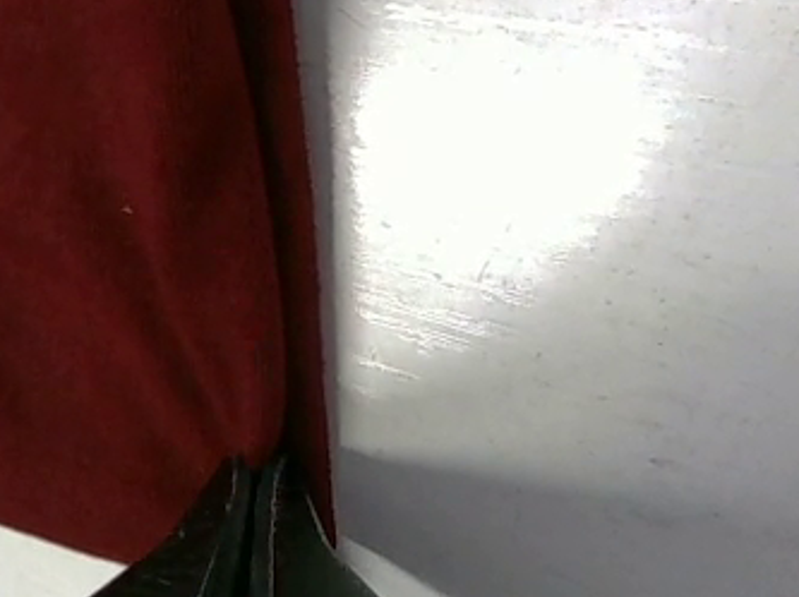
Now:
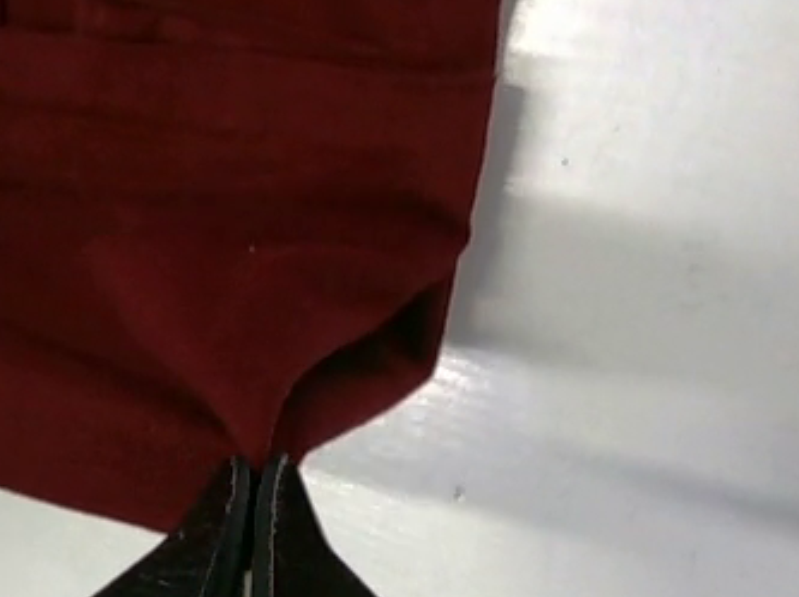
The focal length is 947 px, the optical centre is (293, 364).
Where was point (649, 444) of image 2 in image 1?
out of view
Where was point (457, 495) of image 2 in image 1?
out of view
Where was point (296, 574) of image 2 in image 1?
on the gripper
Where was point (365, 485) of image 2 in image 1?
out of view
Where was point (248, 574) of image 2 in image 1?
on the gripper
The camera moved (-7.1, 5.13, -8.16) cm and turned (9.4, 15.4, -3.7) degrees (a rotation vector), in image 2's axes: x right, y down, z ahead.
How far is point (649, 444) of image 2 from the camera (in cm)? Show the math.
In image 1: out of view, so can't triangulate
Depth ≈ 20.7 cm
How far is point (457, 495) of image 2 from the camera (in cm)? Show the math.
In image 1: out of view, so can't triangulate
Depth ≈ 22.7 cm
